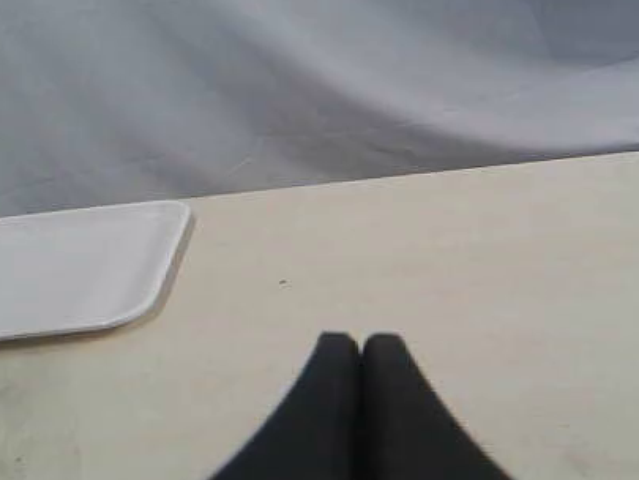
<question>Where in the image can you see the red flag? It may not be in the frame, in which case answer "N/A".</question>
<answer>N/A</answer>
